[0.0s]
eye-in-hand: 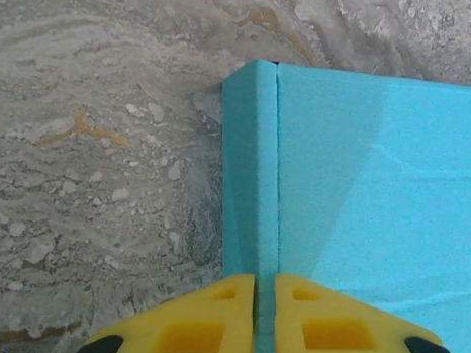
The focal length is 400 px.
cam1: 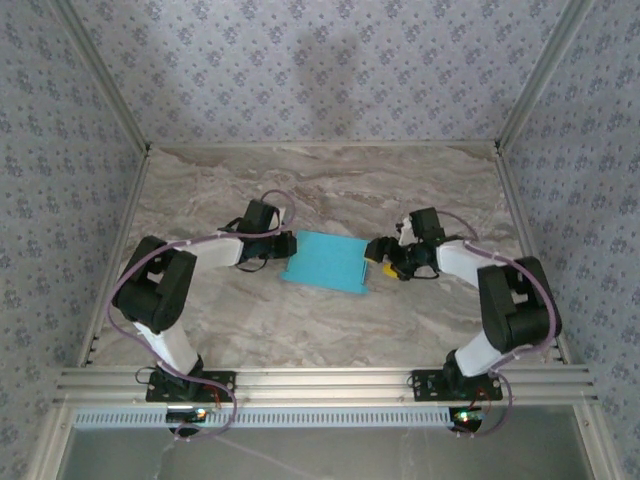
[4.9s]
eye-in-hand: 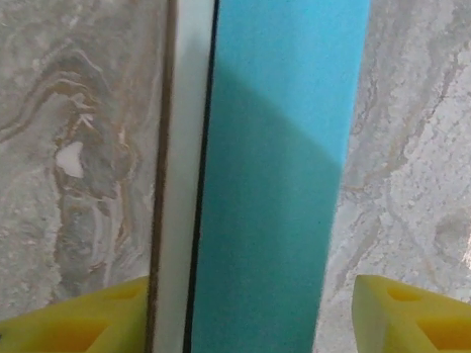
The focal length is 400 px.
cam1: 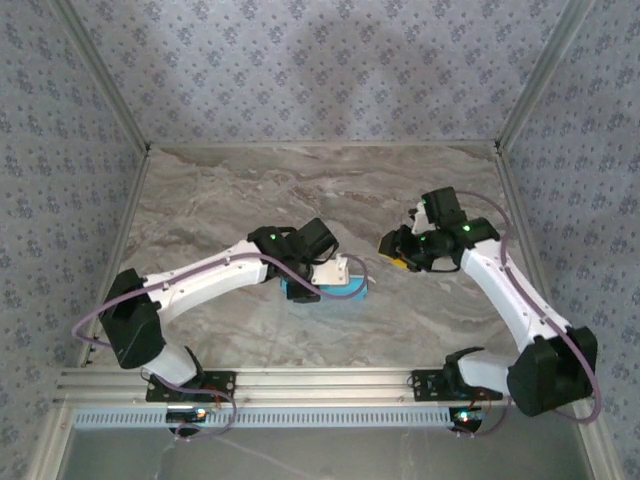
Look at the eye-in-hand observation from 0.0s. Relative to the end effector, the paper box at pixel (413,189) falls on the right.
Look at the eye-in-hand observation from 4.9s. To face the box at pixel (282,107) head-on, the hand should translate 3 millimetres to the right and 47 millimetres up.
